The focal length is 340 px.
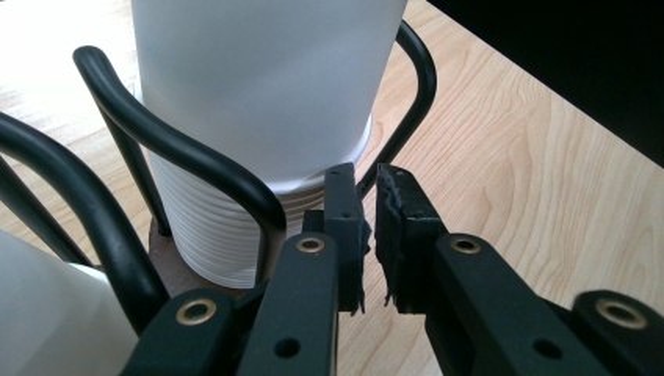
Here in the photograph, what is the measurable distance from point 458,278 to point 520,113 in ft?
1.129

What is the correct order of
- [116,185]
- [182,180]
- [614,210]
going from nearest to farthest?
[182,180] < [116,185] < [614,210]

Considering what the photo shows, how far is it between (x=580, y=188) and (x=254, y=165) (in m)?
0.332

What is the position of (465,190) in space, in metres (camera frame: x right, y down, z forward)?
(0.106, 0.002, 0.265)

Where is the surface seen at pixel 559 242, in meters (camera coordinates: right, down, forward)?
(0.179, 0.043, 0.263)

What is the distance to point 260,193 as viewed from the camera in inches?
2.55

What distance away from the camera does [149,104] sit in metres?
0.087

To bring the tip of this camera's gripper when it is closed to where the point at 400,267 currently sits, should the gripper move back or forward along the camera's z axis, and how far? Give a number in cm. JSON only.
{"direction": "back", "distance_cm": 3.5}

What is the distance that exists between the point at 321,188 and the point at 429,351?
14.5 centimetres

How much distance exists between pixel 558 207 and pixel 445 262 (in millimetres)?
276

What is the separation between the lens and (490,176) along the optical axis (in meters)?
0.281

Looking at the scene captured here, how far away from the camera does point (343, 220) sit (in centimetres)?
7.4

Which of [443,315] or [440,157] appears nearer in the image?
[443,315]

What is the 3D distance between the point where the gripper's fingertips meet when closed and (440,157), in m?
0.186

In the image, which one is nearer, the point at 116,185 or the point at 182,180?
the point at 182,180

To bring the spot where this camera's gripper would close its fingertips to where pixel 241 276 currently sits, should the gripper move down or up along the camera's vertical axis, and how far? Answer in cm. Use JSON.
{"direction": "down", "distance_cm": 3.3}

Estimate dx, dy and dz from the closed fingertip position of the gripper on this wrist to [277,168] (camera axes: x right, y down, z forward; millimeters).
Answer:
(-23, -11, -30)

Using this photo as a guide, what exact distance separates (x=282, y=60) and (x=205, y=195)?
0.041m

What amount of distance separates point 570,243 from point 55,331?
0.315 meters

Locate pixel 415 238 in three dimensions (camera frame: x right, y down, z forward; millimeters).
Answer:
(19, 11, 75)

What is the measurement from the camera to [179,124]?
0.251ft

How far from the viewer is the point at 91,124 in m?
0.210

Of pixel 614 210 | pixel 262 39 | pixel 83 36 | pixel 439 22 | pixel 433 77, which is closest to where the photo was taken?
pixel 262 39

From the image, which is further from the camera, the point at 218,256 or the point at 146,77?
the point at 218,256

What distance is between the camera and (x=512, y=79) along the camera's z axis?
1.238 feet

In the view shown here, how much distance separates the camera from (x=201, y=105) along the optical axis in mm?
72

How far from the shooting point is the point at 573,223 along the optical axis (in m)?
0.278
